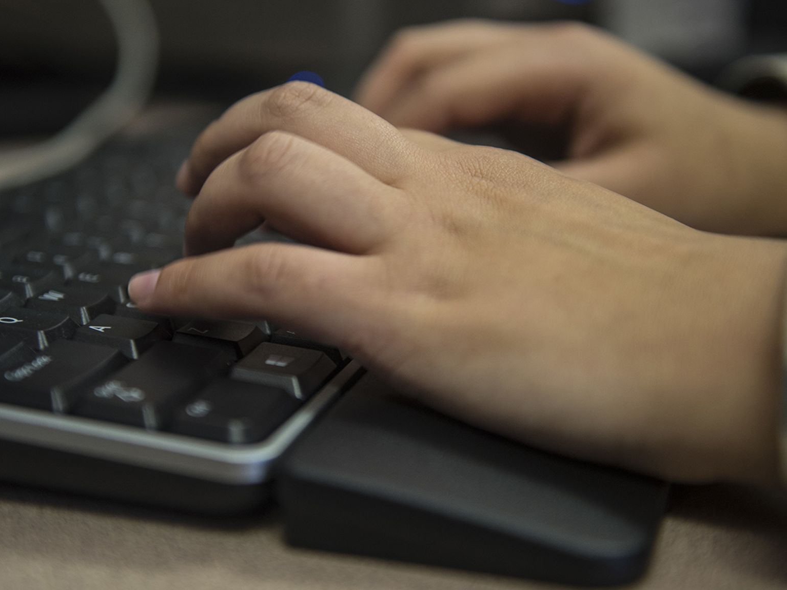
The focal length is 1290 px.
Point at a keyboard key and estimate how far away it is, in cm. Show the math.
Pixel: (152, 385)
Edges: (79, 415), (224, 354)
Size in the image = sqrt((224 - 79)^2 + (415 - 354)^2) = 157 px
Physical size ≈ 3.0 cm
Distance from the camera = focal length * physical size / size in the image = 1290 * 3.0 / 157 = 24.6 cm
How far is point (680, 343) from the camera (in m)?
0.242
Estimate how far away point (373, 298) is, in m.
0.254
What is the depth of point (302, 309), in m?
0.254
